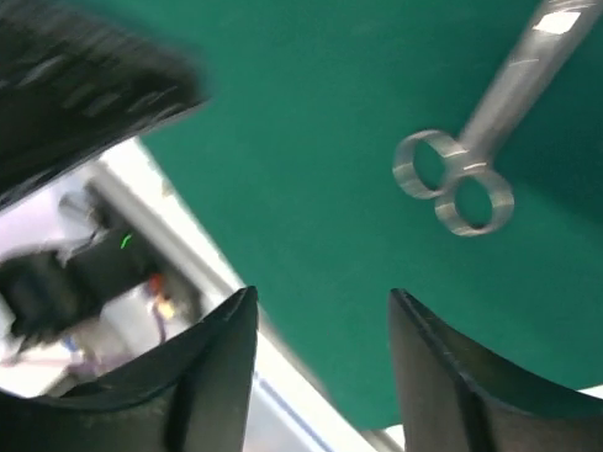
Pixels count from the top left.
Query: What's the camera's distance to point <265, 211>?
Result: 29.3 centimetres
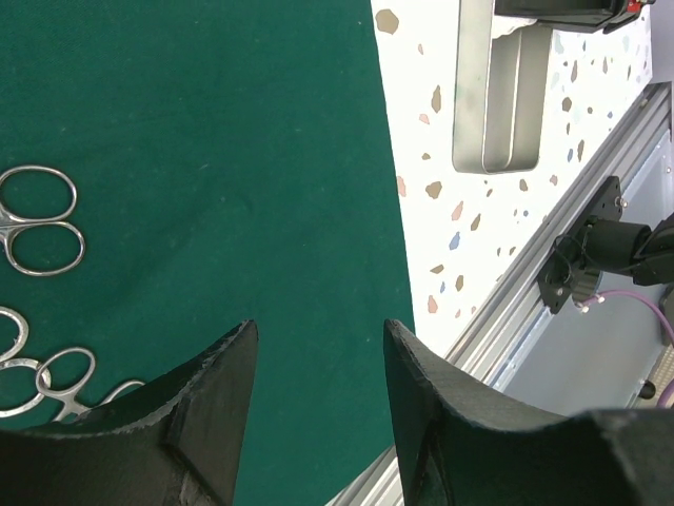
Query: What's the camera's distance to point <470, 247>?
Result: 38.3 centimetres
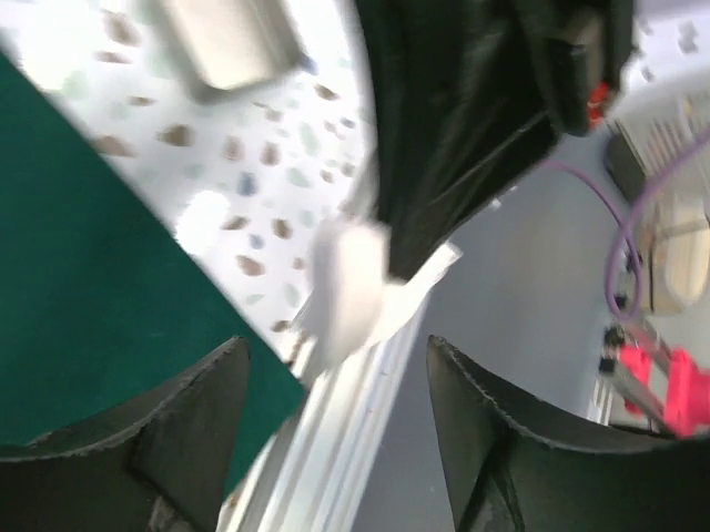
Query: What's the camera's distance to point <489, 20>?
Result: 9.7 centimetres
